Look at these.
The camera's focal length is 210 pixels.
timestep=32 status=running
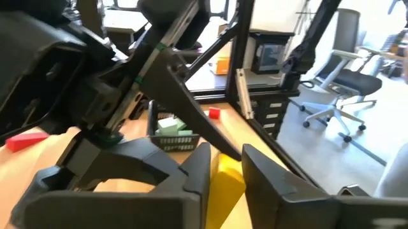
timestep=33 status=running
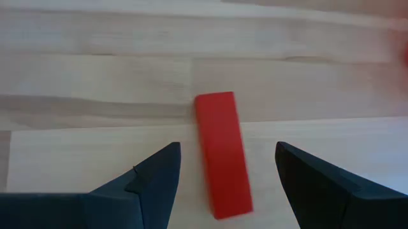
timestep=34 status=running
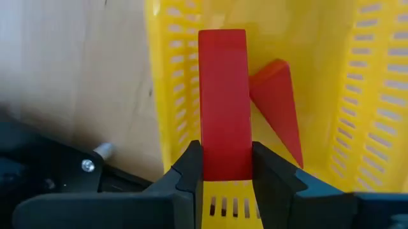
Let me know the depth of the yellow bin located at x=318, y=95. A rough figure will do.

Roughly 135 millimeters

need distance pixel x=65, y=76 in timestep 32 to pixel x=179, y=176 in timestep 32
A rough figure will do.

Roughly 89 millimeters

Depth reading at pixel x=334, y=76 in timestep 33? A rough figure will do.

Roughly 187 millimeters

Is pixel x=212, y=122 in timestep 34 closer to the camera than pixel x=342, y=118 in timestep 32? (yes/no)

Yes

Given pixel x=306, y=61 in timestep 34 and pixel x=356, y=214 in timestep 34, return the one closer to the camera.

Pixel x=356, y=214 in timestep 34

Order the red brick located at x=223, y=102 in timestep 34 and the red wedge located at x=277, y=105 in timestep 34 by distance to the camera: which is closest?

The red brick

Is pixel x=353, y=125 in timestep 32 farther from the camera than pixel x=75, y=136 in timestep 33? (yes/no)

Yes

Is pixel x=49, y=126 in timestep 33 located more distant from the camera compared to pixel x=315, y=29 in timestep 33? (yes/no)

No

